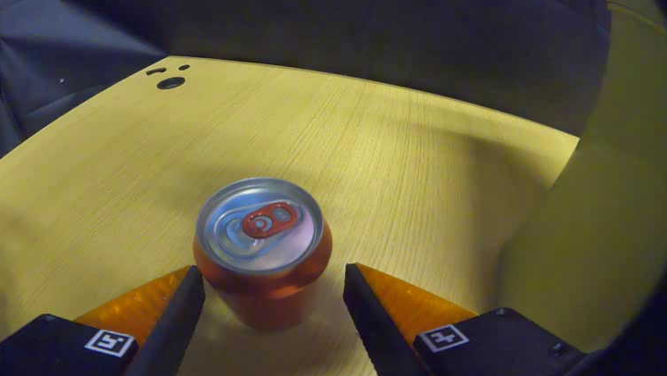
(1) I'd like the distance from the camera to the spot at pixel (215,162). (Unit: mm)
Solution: 304 millimetres
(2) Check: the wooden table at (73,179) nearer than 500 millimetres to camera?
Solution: yes
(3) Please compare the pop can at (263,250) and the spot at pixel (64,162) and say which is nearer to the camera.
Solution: the pop can at (263,250)
